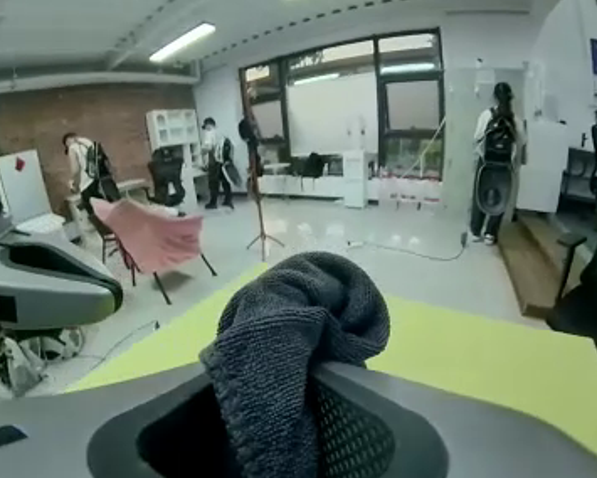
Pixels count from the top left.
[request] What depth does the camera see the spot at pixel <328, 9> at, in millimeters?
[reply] around 2871 mm
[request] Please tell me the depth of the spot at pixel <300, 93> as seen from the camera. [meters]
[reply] around 4.067 m
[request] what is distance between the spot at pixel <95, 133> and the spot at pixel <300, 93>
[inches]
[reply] around 139.6 in
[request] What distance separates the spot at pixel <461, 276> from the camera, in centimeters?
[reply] around 199.8 cm
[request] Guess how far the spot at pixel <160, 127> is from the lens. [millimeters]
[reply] around 3968 mm
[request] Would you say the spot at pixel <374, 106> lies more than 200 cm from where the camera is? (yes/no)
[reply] yes
